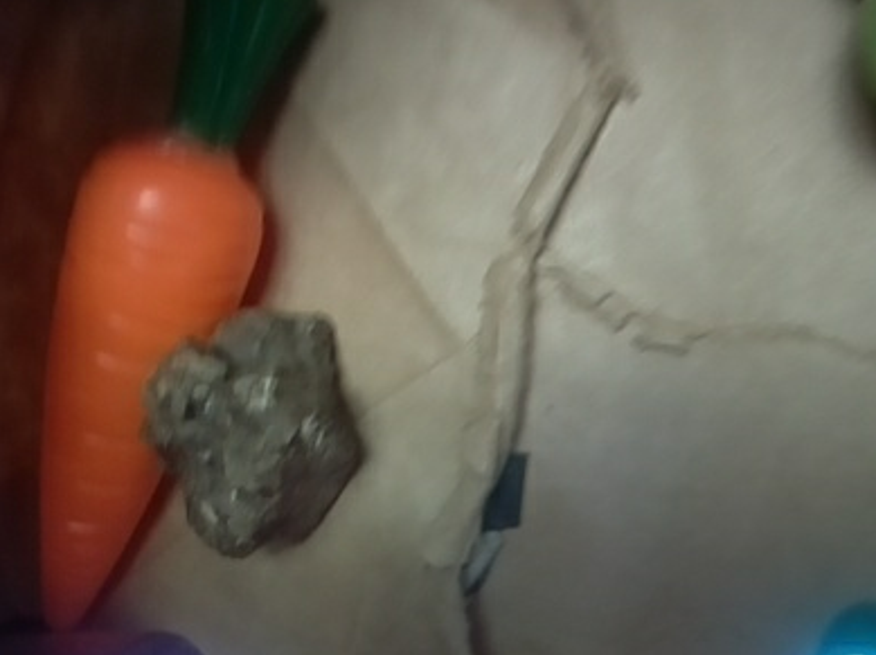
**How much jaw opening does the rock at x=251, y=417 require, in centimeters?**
About 3.1 cm.

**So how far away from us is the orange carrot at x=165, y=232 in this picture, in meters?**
About 0.116 m.

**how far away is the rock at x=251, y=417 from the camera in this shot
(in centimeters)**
About 11.5 cm.

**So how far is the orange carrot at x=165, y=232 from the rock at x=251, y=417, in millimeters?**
About 33 mm.

